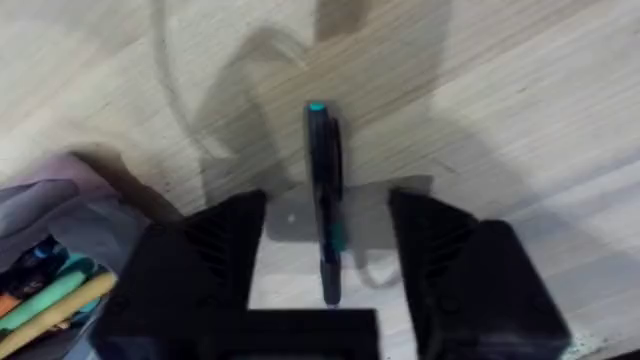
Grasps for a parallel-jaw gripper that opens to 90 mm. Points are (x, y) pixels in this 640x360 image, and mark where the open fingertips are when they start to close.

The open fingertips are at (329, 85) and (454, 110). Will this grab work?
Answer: No

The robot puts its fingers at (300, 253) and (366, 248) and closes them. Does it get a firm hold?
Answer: Yes

